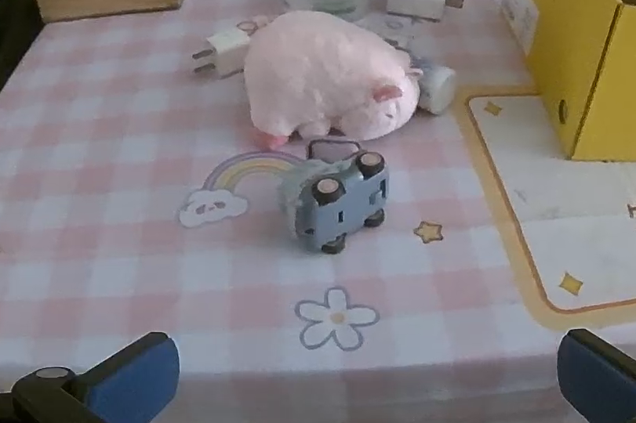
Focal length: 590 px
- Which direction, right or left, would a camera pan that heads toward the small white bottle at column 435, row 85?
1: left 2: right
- 2
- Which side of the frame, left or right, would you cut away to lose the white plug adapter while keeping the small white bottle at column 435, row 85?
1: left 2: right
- 1
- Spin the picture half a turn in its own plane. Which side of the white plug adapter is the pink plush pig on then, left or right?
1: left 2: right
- 1
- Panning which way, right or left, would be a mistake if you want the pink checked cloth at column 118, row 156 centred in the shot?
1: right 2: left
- 1
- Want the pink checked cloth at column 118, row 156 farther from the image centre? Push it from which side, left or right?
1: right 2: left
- 1
